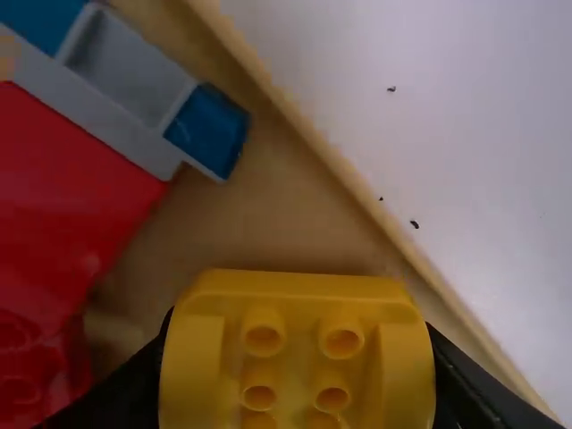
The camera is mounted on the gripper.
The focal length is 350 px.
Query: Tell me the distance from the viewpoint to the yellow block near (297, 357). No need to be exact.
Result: around 3 in
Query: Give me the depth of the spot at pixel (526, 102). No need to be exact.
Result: around 3 in
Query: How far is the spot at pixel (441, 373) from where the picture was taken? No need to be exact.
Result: around 3 in
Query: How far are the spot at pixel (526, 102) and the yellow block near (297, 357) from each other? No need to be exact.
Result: around 3 in
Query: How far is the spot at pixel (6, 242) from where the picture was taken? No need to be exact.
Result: around 3 in
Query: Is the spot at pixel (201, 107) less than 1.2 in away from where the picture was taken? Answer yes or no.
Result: no
